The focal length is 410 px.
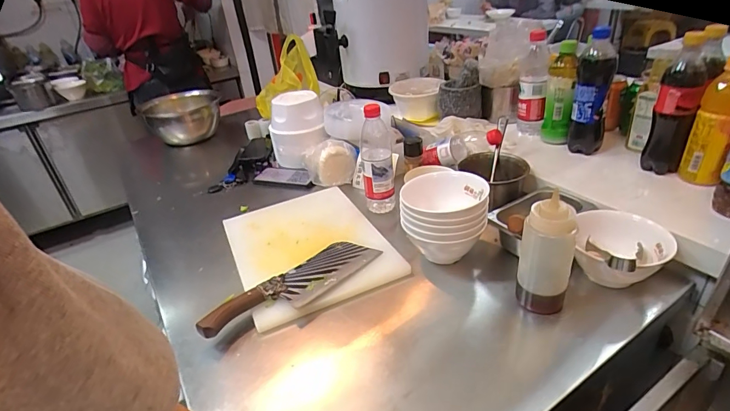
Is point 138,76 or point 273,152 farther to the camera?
point 138,76

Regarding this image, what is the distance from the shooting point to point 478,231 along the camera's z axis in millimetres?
658

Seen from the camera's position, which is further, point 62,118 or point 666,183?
point 62,118

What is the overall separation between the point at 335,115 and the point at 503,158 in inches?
17.50

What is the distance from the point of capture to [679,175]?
791 millimetres

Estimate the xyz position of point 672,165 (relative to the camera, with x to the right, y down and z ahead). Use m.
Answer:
(0.599, -0.077, 0.802)

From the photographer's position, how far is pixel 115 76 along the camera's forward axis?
2464mm

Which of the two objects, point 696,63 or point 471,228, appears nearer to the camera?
point 471,228

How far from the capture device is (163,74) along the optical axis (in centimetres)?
222.0

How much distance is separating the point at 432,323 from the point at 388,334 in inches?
2.64

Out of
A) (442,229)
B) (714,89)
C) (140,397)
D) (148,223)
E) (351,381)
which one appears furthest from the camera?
(148,223)

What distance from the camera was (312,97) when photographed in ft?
3.691

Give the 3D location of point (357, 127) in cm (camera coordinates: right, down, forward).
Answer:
(-2.0, -19.2, 102.1)

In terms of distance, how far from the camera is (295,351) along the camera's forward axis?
577mm

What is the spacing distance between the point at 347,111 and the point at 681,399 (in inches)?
34.96

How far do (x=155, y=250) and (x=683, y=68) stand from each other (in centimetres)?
107.2

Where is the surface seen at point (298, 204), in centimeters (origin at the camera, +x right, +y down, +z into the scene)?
(-15.2, -0.2, 94.2)

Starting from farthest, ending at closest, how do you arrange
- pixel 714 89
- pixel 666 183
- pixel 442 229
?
pixel 666 183 > pixel 714 89 > pixel 442 229

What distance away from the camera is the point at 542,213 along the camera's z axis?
551mm

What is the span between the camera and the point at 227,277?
744mm

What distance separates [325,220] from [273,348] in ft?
1.093

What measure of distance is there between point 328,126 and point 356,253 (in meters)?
0.472

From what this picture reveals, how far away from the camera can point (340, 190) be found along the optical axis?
0.965m
